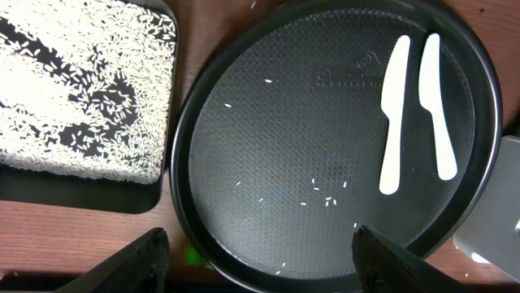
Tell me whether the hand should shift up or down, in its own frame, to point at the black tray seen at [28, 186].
down
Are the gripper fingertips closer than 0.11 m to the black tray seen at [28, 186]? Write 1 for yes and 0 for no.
0
